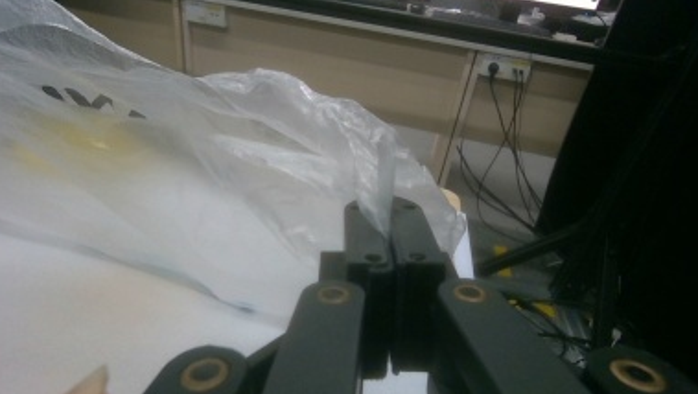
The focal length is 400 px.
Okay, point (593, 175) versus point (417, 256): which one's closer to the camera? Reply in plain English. Point (417, 256), it seems.
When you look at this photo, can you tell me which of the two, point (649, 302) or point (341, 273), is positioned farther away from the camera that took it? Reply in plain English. My answer is point (649, 302).
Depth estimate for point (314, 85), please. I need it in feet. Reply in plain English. Roughly 5.6 ft.
